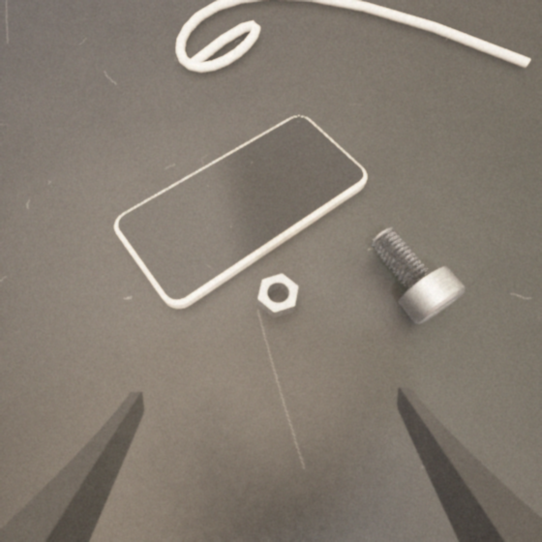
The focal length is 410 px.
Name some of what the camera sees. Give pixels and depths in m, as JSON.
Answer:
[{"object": "bolt", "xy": [412, 275], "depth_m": 0.212}, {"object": "nut", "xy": [281, 286], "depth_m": 0.225}, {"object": "phone", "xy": [237, 209], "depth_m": 0.244}]

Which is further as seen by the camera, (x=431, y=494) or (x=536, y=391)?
(x=536, y=391)

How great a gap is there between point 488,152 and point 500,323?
122 mm

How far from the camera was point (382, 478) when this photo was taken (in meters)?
0.190

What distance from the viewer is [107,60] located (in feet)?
1.021

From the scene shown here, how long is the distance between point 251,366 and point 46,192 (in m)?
0.169

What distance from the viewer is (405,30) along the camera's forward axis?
1.084ft

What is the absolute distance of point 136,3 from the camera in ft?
1.122

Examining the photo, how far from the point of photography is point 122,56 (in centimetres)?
31.3

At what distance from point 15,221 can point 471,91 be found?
0.321m

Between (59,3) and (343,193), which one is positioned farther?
(59,3)

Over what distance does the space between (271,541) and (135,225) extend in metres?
0.174

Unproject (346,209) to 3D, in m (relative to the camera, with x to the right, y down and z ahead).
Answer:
(0.047, -0.038, 0.254)

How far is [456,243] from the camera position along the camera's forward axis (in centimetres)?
24.5

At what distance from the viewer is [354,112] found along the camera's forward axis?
290 millimetres

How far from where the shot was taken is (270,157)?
0.261 metres

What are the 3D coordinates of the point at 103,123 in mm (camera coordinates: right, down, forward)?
(-115, -101, 283)

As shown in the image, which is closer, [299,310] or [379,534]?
[379,534]
